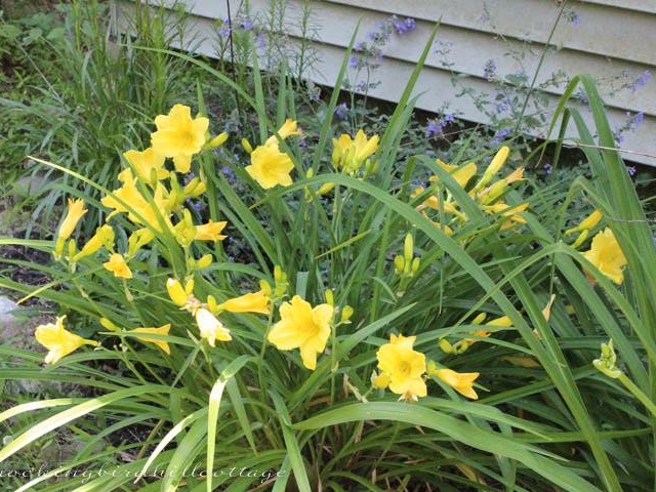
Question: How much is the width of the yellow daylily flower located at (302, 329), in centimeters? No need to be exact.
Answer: About 7 cm.

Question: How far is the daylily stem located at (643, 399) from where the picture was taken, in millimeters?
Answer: Maybe 963 mm.

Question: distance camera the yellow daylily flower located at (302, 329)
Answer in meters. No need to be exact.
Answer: About 1.02 m.

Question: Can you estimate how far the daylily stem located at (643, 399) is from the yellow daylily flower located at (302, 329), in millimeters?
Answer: Around 336 mm, point to point.

